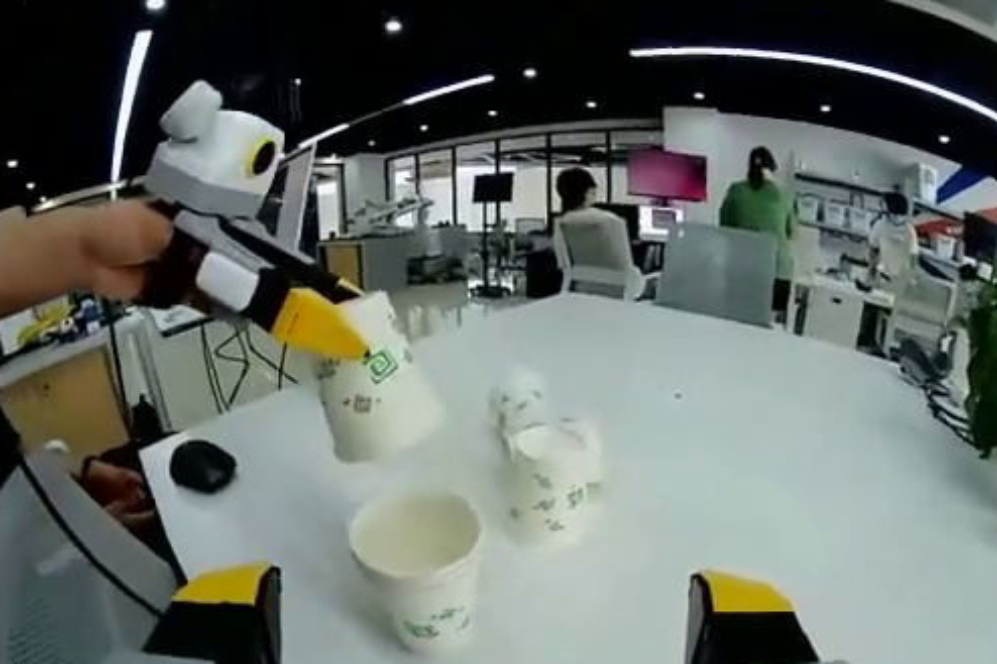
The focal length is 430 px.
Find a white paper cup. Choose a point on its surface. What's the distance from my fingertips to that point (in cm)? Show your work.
Where the fingertips would meet: pixel (515, 545), depth ≈ 12.8 cm
White paper cup: pixel (551, 509), depth ≈ 31.0 cm
Ahead = object depth - fingertip depth = 31.0 - 12.8 = 18.2 cm
Right of the fingertips ≈ 4.3 cm
Down from the fingertips ≈ 5.0 cm
Straight-line distance = √(ahead² + right² + down²) = √(18.2² + 4.3² + 5.0²) = 19.4 cm
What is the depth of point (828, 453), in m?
0.406
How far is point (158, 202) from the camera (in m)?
0.179
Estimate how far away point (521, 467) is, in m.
0.315
